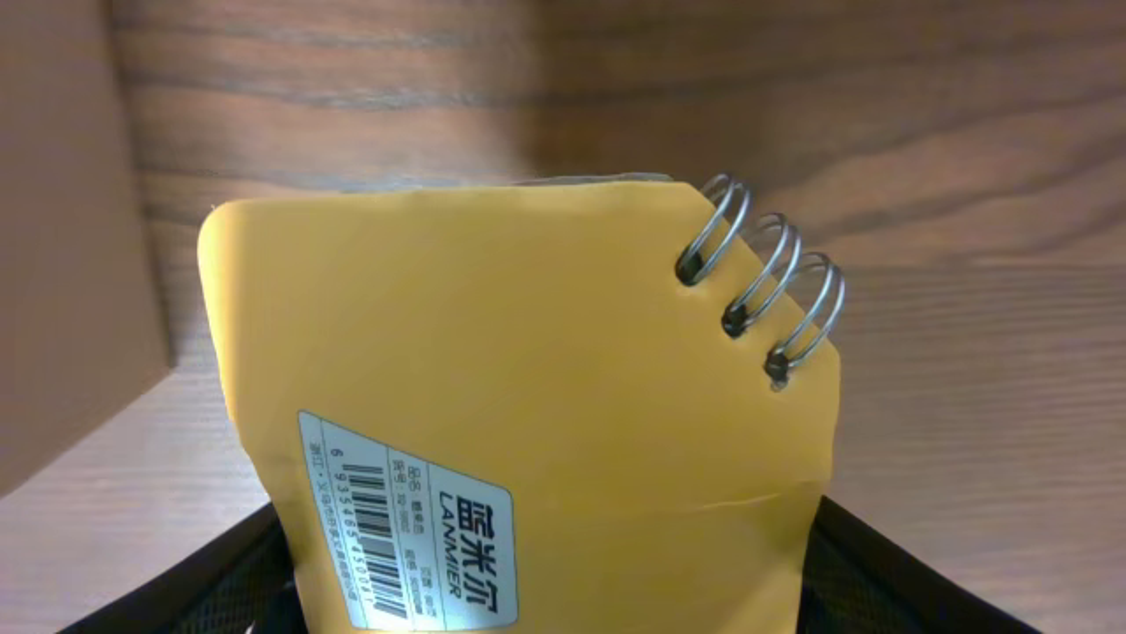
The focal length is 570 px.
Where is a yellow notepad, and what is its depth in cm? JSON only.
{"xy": [541, 458], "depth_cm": 6.7}
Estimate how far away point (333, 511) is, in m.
0.072
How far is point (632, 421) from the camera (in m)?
0.067
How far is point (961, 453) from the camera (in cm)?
21.3
